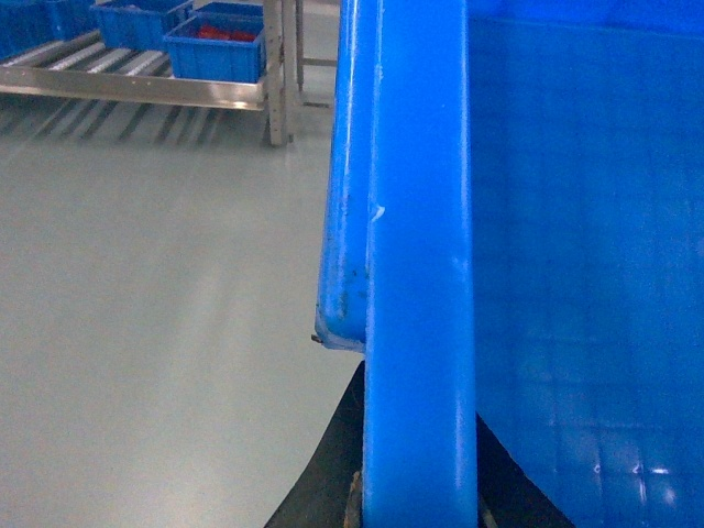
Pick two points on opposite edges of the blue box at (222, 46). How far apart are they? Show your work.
Actual span ≈ 35.5 cm
Endpoints: (166, 42), (264, 50)
Span in pixels = √((264 - 166)² + (50 - 42)²) = 98 px
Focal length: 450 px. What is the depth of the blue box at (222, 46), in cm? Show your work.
Distance from the camera = focal length × actual span / span in pixels = 450 × 35.5 / 98 = 163.0 cm
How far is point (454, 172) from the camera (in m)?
0.07
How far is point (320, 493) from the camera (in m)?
0.07
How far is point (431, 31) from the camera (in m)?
0.08
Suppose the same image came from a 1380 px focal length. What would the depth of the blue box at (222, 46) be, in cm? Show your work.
Distance from the camera = focal length × actual span / span in pixels = 1380 × 35.5 / 98 = 499.9 cm
